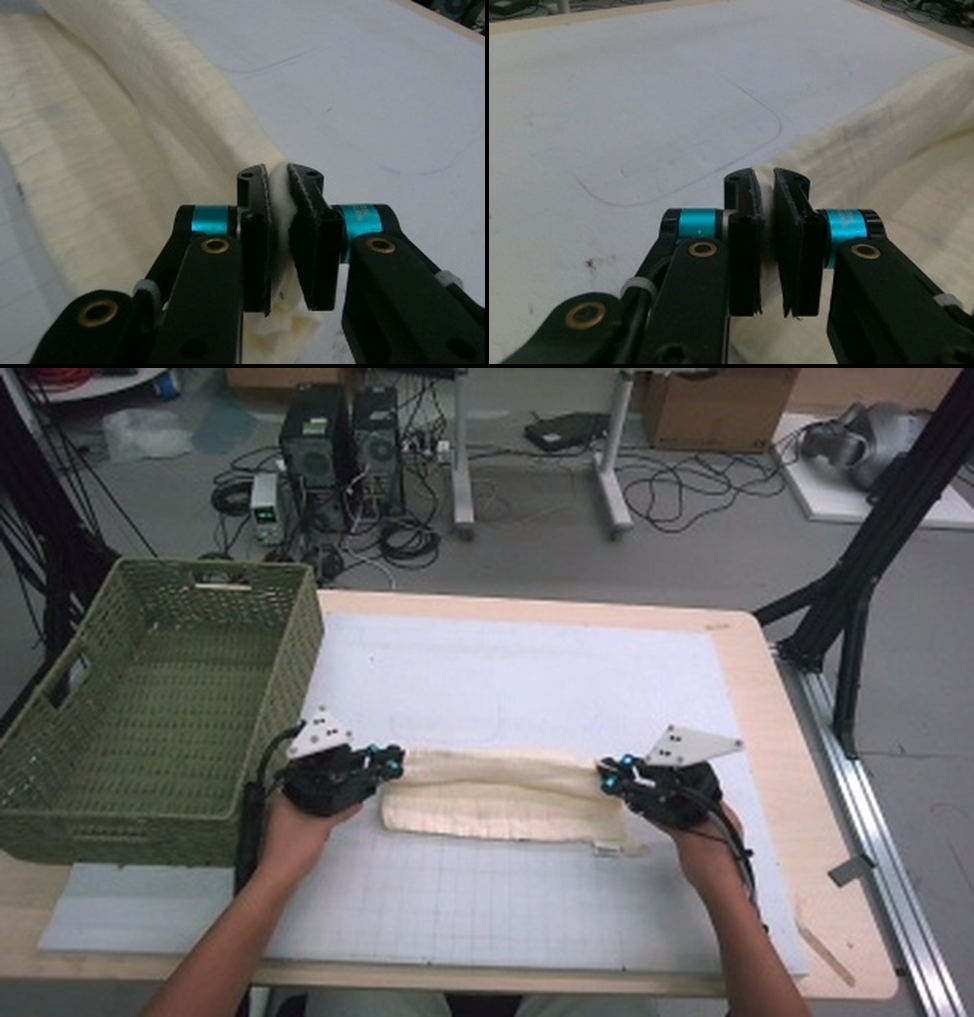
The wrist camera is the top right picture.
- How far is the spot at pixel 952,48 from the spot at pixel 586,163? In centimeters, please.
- 46.1 cm
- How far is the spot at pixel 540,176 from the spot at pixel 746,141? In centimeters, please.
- 12.4 cm
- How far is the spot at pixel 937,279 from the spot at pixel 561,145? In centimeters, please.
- 21.9 cm
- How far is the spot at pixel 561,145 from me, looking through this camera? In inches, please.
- 7.7 in
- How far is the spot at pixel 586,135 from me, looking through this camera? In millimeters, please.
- 205 mm
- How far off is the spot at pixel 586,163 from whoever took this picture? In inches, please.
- 7.4 in
